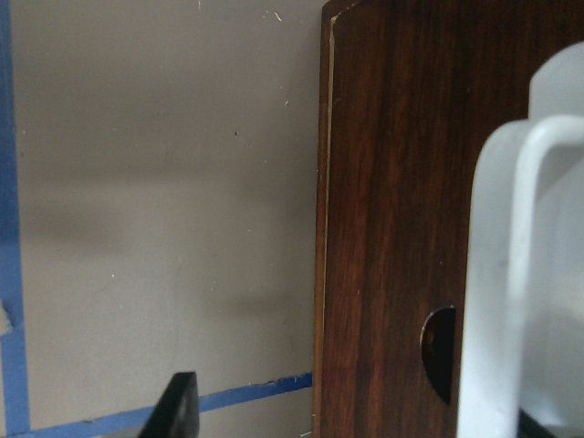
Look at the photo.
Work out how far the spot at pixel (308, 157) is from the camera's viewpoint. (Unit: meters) roughly 0.259 meters
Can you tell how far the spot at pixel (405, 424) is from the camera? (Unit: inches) roughly 7.5 inches
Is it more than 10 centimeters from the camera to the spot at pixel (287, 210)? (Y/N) Y
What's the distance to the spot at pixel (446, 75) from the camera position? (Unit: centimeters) roughly 16.7 centimeters
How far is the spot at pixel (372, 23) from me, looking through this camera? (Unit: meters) roughly 0.210 meters
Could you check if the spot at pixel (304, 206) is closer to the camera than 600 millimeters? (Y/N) Y
